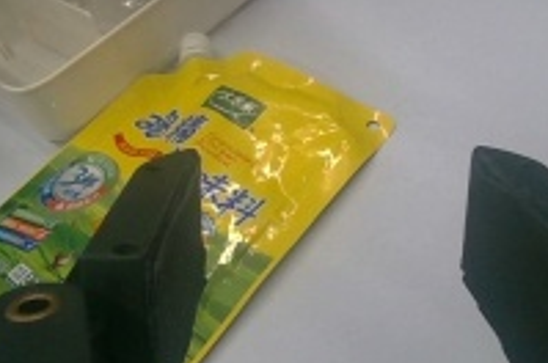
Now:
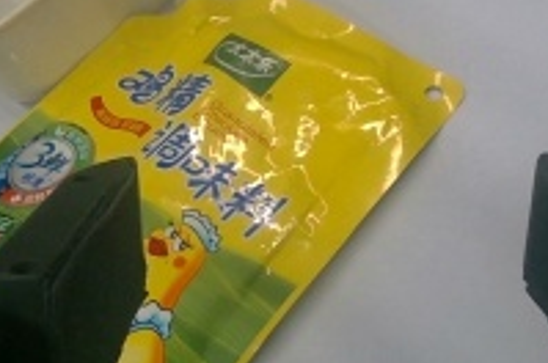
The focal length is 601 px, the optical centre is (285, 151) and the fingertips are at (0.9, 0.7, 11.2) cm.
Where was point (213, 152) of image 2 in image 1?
[211, 169]
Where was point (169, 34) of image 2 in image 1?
[173, 87]
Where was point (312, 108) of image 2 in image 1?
[283, 137]
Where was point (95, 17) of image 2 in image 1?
[116, 75]
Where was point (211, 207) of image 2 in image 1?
[210, 206]
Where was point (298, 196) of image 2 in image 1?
[274, 197]
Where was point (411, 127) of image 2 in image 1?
[356, 149]
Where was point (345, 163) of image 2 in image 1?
[308, 174]
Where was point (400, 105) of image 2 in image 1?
[348, 134]
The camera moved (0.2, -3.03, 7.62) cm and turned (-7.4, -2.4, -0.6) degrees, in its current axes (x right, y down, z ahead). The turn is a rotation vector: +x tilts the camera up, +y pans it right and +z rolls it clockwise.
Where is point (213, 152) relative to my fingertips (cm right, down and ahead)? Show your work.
Same point in image 1: (211, 169)
Lens distortion: small
Without the rotation = (211, 169) rotated by (7.4, 2.4, 0.6) degrees = (236, 91)
Parallax in y = 91 - 152 = -61 px
Pixels from centre = 91 - 151 = -60 px
Depth = (focal length · move down - pixels from centre · move ahead) / parallax = (601 · (-3.03) - (-60) · 7.62) / (-61) = (-1821.03 - (-457.2)) / (-61) = -1363.83 / (-61) = 22.4 cm
Right of the camera = (x - centre x) · depth / focal length = (213 - 285) · 22.4 / 601 = -2.7 cm
Down from the camera = (y - centre y) · depth / focal length = (152 - 151) · 22.4 / 601 = 0.0 cm
Offset = (right, down, depth) - fingertips = (-2.7, 0.0, 22.4) - (0.9, 0.7, 11.2) = (-3.6, -0.7, 11.2) cm
Between the fingers? no
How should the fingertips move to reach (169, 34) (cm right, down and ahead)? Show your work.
Same point in image 1: (173, 87)
Lens distortion: small
Without the rotation = (173, 87) rotated by (7.4, 2.4, 0.6) degrees = (198, 7)
Parallax in x = 198 - 169 = 29 px
Pixels from centre = 198 - 285 = -87 px
Depth = (focal length · move right - pixels from centre · move ahead) / parallax = (601 · 0.2 - (-87) · 7.62) / 29 = (120.2 - (-662.94)) / 29 = 783.14 / 29 = 27.0 cm
Right of the camera = (x - centre x) · depth / focal length = (169 - 285) · 27.0 / 601 = -5.2 cm
Down from the camera = (y - centre y) · depth / focal length = (34 - 151) · 27.0 / 601 = -5.3 cm
Offset = (right, down, depth) - fingertips = (-5.2, -5.3, 27.0) - (0.9, 0.7, 11.2) = (-6.1, -6.0, 15.8) cm
Between the fingers? no
